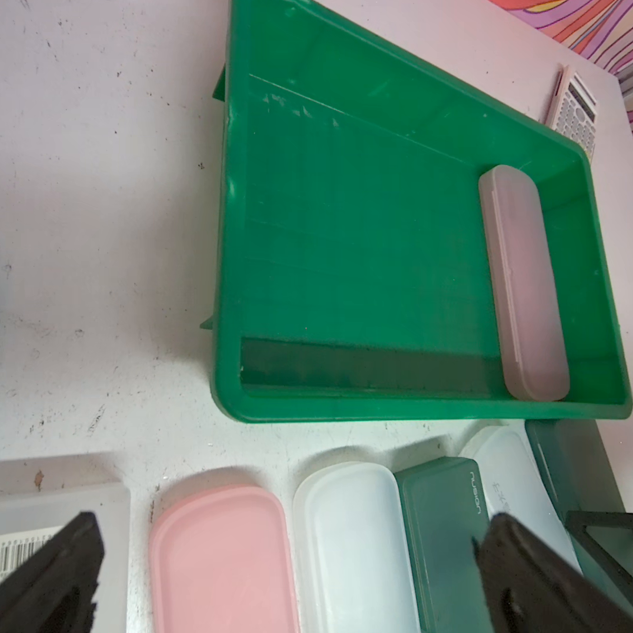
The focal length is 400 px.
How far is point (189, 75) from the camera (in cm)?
27.4
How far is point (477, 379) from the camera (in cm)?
34.0
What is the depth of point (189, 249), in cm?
25.0
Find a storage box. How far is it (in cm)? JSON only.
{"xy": [395, 410], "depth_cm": 22.3}
